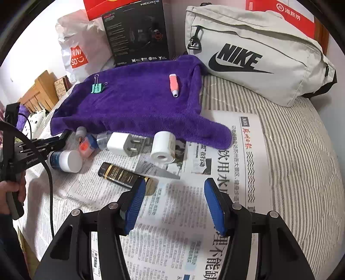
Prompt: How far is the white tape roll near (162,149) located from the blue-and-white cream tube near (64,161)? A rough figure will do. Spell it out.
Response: fifteen centimetres

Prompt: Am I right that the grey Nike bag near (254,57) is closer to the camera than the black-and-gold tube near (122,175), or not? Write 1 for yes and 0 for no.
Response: 0

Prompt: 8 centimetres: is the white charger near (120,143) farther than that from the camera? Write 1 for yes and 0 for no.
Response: 1

